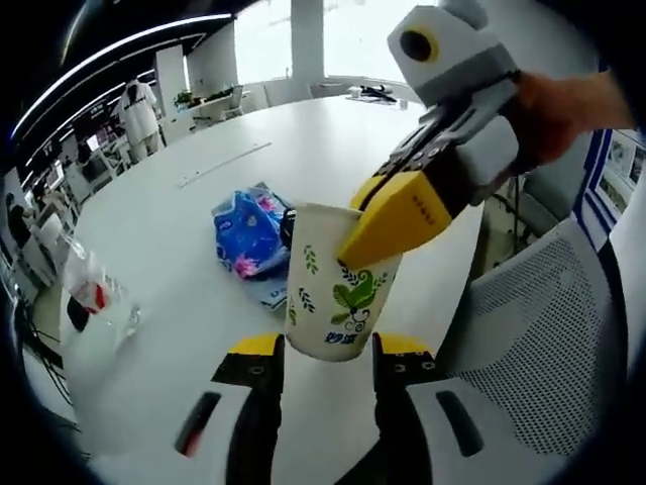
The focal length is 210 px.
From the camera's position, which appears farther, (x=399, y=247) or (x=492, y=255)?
(x=492, y=255)

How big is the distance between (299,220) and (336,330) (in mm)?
59

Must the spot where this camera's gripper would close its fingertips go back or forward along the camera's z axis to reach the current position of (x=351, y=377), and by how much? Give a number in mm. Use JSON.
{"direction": "forward", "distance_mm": 37}

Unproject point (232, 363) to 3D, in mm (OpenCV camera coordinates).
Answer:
(-39, 50, 70)

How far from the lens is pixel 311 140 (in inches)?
22.35

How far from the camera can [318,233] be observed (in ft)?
0.318

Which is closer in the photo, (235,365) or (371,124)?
(235,365)

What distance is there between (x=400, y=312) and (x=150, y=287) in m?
0.327

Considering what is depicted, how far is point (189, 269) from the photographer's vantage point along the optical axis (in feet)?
0.800

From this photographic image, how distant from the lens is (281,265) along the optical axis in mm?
226

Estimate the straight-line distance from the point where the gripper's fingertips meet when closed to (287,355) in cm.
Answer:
8.6

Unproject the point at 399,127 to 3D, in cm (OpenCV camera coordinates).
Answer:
(27.7, -44.3, 72.1)

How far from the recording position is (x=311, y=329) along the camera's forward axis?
4.08 inches

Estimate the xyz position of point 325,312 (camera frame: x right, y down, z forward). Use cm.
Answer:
(-0.2, 3.5, 10.0)

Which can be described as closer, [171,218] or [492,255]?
[171,218]

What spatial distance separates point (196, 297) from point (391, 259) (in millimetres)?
230

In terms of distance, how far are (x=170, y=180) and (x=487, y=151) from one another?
637 millimetres

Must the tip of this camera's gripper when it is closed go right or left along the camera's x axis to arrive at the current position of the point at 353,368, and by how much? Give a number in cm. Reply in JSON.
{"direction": "right", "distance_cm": 2.5}

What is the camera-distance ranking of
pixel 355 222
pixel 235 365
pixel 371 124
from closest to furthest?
1. pixel 235 365
2. pixel 355 222
3. pixel 371 124

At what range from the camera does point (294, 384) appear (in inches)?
6.15

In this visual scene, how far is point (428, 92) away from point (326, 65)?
3161 mm

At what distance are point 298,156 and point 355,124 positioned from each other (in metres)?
0.368

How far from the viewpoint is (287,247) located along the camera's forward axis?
216mm

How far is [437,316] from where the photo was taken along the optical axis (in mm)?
200

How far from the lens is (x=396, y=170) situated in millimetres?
99

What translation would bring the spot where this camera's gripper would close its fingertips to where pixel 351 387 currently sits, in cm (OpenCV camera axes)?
(2.3, 7.9, 3.0)

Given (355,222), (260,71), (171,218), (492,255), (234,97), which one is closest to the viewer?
(355,222)
